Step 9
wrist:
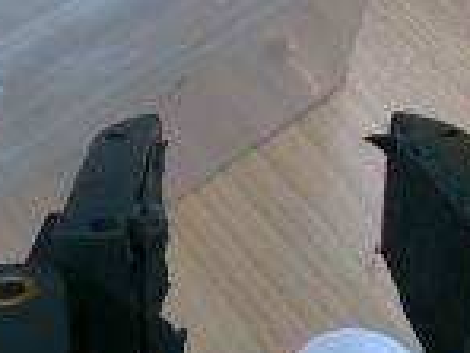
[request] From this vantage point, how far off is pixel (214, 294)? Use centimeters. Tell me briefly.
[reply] Looks like 23.9 centimetres.
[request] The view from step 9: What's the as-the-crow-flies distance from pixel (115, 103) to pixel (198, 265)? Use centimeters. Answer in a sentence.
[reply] That's roughly 9.8 centimetres.
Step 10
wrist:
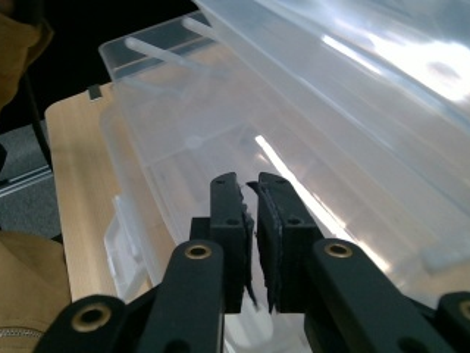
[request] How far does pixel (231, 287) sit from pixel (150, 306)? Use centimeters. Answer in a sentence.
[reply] That's roughly 2.1 centimetres.
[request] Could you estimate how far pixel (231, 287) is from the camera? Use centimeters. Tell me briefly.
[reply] Somewhere near 7.7 centimetres.
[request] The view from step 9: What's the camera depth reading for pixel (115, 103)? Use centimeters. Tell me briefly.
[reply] About 15.9 centimetres.
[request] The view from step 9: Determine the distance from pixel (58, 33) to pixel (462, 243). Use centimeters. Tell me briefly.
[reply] Somewhere around 9.3 centimetres.
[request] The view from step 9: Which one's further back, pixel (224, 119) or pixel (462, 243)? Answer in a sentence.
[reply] Pixel (224, 119) is the more distant one.
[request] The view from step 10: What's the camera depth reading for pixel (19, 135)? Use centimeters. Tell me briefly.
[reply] Roughly 151.3 centimetres.
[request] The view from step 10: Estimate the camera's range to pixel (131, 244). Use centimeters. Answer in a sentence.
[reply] That's 22.3 centimetres.
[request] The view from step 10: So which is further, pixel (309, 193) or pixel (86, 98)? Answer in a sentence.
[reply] Pixel (86, 98), it's more distant.
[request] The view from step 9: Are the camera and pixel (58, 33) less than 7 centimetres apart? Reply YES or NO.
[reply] NO
